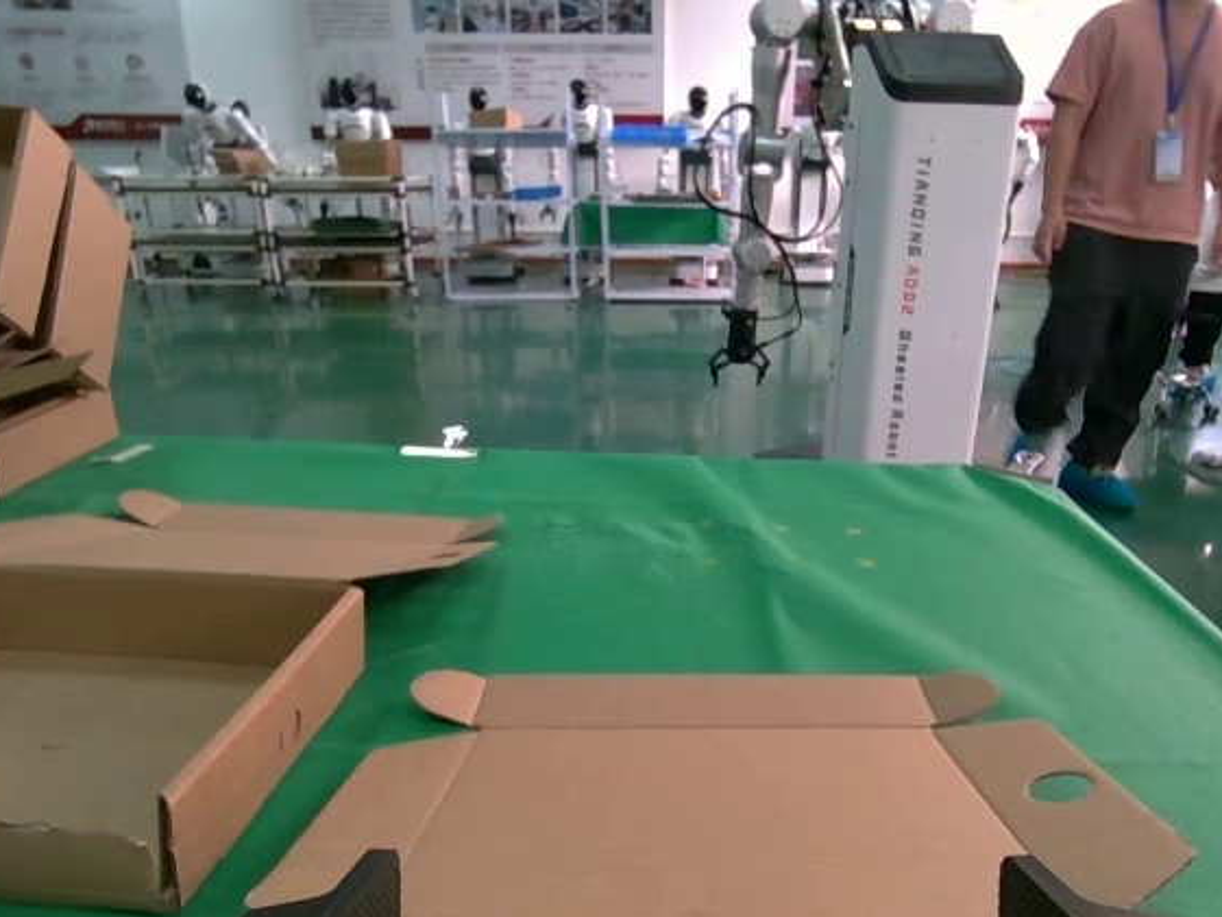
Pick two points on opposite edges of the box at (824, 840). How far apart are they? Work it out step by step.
Real size ≈ 34.0 cm
Edge pixels: (304, 838), (1184, 842)
Apparent size = √((1184 - 304)² + (842 - 838)²) = 880 px
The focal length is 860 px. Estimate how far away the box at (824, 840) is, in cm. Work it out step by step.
Distance from the camera = focal length · real size / apparent size = 860 · 34.0 / 880 = 33.2 cm
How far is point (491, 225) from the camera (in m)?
6.00
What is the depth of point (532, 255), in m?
6.07
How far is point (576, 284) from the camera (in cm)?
571.2
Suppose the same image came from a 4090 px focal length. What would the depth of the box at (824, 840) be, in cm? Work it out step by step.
Distance from the camera = focal length · real size / apparent size = 4090 · 34.0 / 880 = 158.0 cm
